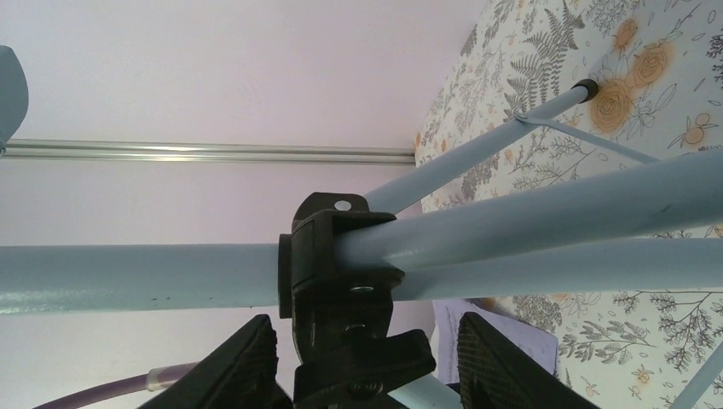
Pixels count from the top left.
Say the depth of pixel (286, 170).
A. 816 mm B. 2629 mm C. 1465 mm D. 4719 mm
A
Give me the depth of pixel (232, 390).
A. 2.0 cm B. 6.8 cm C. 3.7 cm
B
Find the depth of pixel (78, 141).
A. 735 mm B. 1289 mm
A
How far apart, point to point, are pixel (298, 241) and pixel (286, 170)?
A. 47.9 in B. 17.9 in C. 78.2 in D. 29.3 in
D
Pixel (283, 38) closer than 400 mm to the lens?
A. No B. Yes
A
